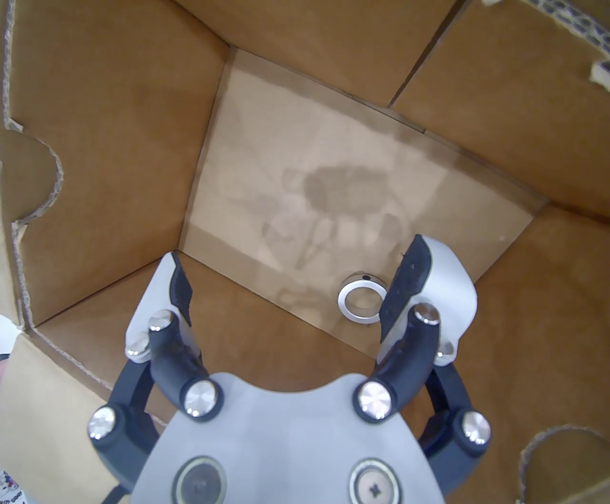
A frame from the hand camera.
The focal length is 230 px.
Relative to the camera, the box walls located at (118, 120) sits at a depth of 13.6 centimetres.
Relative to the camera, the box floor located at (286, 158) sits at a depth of 20.7 centimetres.
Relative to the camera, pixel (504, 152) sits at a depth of 13.3 centimetres.
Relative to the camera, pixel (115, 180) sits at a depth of 15.6 centimetres.
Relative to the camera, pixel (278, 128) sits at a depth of 20.0 centimetres.
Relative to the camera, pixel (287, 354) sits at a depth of 21.5 centimetres.
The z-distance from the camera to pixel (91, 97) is 11.5 centimetres.
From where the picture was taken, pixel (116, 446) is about 5.6 centimetres away.
